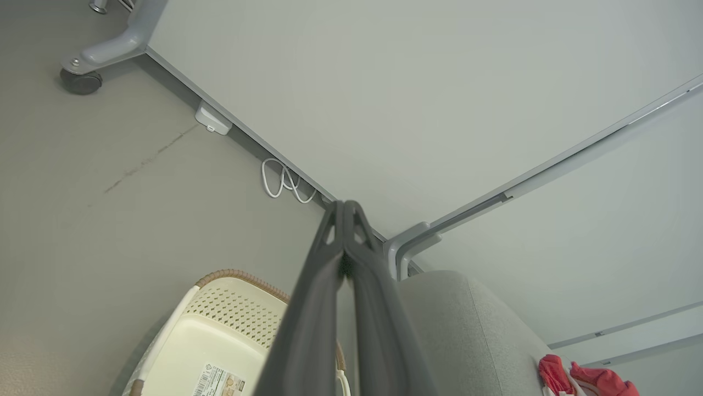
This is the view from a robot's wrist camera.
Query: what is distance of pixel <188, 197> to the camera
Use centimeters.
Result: 58.8 cm
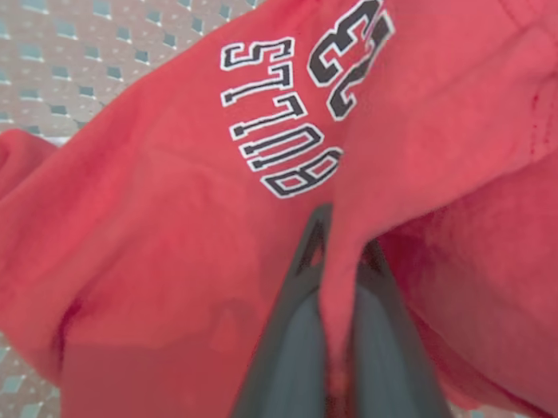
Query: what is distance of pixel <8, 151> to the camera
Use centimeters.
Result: 15.2 cm
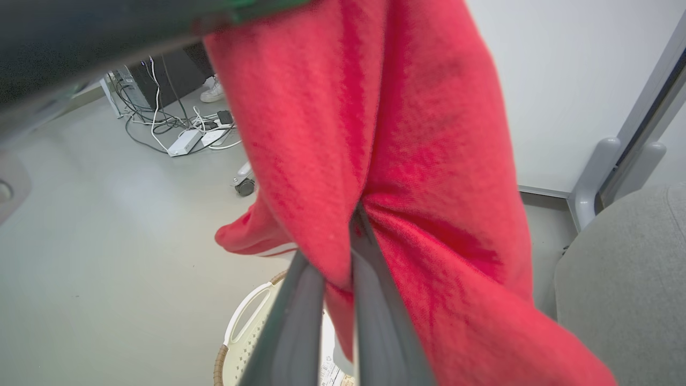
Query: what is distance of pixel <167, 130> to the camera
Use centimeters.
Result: 138.1 cm
